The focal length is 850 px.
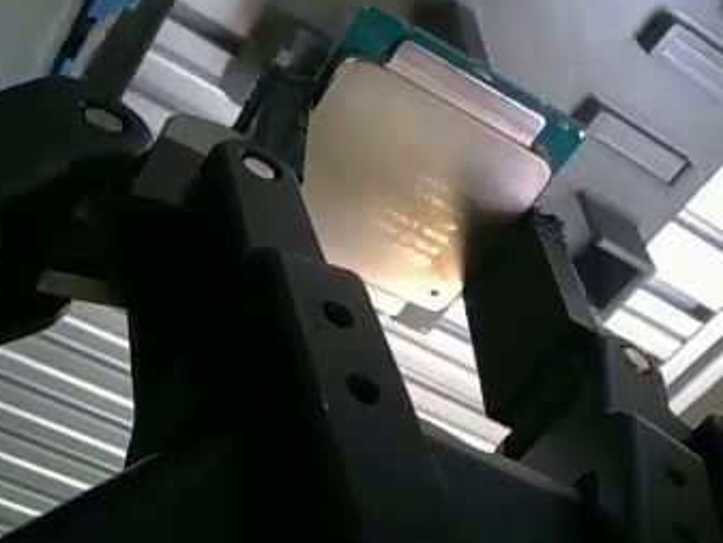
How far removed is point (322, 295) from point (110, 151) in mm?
34

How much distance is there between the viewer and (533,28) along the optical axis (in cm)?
35.5

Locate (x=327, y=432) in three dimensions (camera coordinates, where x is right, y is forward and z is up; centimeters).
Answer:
(-0.3, 7.2, -1.3)

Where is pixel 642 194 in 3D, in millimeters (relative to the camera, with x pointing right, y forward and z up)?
(135, 402, 37)

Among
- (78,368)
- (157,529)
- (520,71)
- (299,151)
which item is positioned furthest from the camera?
(78,368)

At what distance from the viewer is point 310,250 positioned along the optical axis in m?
0.10

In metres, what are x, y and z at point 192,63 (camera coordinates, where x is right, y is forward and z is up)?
(-0.074, 0.369, 0.092)

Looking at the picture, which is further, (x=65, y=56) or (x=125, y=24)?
(x=125, y=24)

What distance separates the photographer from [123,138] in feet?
0.35

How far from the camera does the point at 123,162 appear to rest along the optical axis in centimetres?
10.3

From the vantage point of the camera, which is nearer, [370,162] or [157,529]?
[157,529]

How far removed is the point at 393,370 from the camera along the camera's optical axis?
0.275 feet

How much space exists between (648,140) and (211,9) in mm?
202

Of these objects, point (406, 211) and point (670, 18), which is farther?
point (670, 18)

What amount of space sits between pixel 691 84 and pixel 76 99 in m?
0.32

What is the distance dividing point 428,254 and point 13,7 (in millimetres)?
107

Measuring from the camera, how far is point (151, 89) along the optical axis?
0.38 m

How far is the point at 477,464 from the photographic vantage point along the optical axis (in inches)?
3.45

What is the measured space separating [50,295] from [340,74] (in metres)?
0.06

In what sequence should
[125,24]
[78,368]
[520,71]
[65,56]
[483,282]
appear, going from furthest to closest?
[78,368] > [520,71] > [125,24] > [65,56] > [483,282]

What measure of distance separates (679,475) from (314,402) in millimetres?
45

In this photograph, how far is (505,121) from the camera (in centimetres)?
13.7

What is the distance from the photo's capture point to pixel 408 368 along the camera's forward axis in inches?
18.69
